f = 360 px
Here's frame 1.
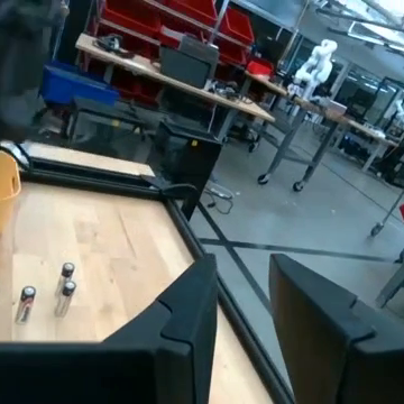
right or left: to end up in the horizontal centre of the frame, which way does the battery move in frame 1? Right.
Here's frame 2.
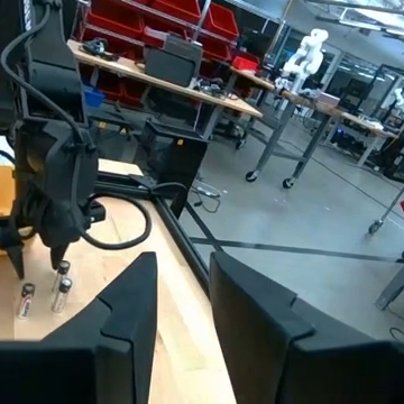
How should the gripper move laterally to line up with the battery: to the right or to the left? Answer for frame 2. Left.
